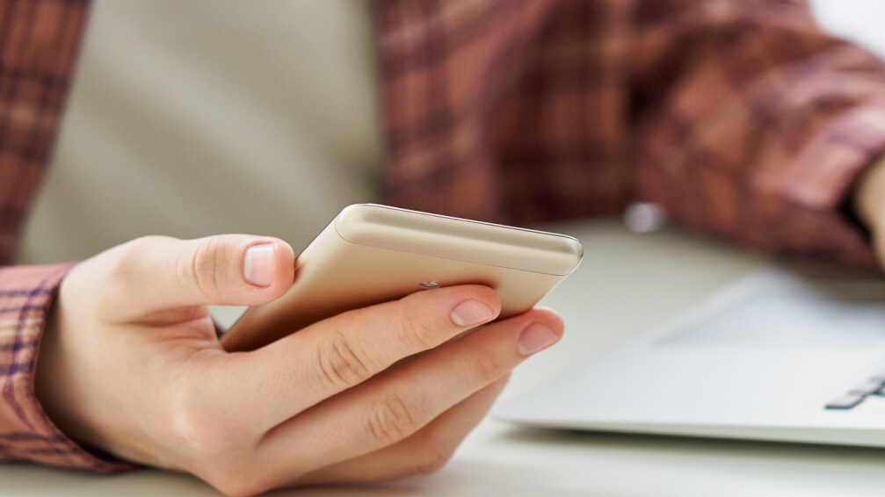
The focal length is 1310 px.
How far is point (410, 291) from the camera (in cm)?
35.9
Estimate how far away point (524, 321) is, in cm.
37.8
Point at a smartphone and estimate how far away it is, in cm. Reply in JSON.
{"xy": [405, 269], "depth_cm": 34.1}
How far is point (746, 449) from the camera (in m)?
0.42
